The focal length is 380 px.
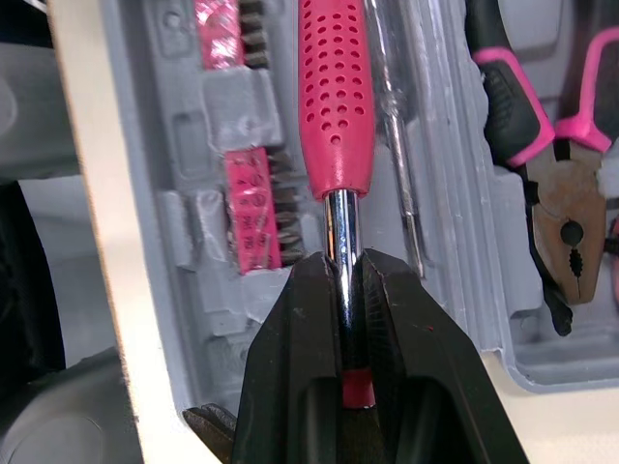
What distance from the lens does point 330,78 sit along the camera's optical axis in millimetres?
105

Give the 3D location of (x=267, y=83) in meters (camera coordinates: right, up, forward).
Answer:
(-0.015, 0.060, 0.146)

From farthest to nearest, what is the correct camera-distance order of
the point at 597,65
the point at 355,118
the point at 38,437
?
1. the point at 38,437
2. the point at 597,65
3. the point at 355,118

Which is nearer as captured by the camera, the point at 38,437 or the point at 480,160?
the point at 480,160

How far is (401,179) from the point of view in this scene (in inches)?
5.71

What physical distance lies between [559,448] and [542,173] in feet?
0.36

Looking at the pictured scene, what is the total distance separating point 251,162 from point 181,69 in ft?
0.17

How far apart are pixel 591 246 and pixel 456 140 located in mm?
62

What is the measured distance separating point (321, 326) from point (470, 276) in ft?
0.32

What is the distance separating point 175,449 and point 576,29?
9.30 inches

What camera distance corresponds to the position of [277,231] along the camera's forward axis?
5.91 inches

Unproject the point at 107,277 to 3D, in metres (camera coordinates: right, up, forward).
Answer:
(-0.088, -0.017, 0.169)

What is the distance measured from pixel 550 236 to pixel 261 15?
0.14 m

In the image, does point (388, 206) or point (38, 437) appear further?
point (38, 437)

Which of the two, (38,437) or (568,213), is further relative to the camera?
(38,437)

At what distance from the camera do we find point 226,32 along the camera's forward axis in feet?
0.48

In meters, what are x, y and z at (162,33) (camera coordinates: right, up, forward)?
(-0.059, 0.085, 0.155)

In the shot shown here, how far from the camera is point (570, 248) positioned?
0.450ft

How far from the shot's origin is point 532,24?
13.8cm

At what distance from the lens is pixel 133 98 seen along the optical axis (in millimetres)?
149

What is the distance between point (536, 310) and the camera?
0.14 meters

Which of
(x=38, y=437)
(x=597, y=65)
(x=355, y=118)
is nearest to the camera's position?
(x=355, y=118)

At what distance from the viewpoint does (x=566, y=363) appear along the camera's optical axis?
140mm
